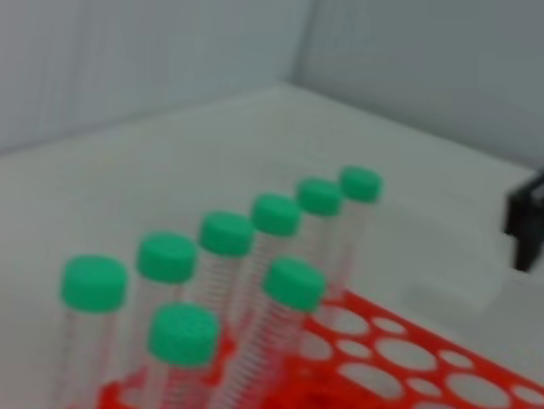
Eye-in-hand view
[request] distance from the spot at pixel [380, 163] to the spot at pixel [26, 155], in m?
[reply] 0.327 meters
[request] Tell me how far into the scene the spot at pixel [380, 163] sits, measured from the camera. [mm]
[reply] 873 millimeters
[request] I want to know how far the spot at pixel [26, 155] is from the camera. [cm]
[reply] 68.7 centimeters
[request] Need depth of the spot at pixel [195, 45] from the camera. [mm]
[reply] 853 millimeters
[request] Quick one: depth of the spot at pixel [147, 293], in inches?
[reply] 13.2 inches
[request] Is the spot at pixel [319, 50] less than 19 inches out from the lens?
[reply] nope
